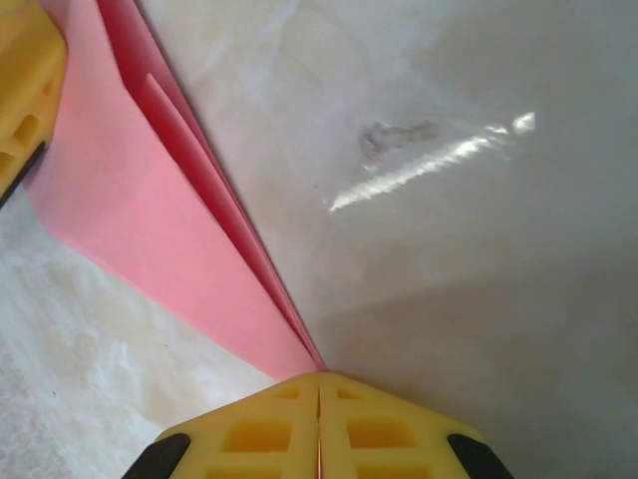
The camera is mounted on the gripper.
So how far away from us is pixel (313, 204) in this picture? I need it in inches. Pixel (313, 204) lies at roughly 3.1 in from the camera.
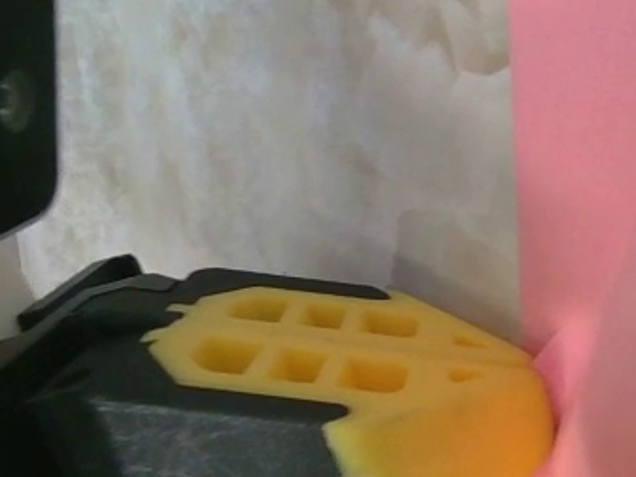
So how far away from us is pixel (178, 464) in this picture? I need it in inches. Pixel (178, 464) lies at roughly 4.2 in from the camera.
